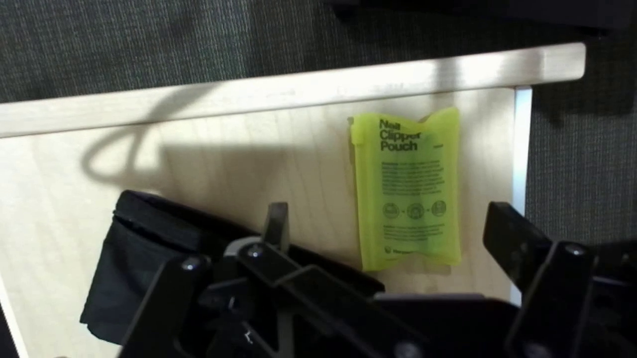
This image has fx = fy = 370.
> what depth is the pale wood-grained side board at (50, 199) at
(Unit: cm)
22.2 centimeters
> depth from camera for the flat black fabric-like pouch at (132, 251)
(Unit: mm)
195 millimeters
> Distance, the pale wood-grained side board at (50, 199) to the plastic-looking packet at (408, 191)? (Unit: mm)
214 millimeters
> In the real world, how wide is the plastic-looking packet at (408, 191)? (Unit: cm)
5.8 centimeters
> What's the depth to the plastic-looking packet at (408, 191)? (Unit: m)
0.202 meters
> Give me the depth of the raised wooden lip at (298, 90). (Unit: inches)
8.0 inches
